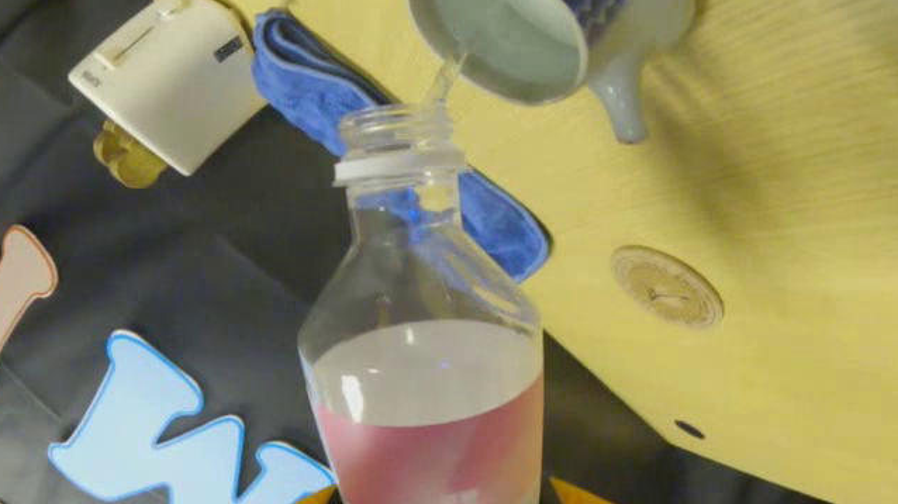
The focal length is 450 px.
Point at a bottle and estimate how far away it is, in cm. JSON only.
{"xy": [421, 334], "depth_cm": 9.5}
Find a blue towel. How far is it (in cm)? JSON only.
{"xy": [308, 83], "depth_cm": 32.9}
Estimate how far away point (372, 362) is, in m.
0.094
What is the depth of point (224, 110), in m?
0.446
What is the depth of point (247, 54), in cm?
38.4
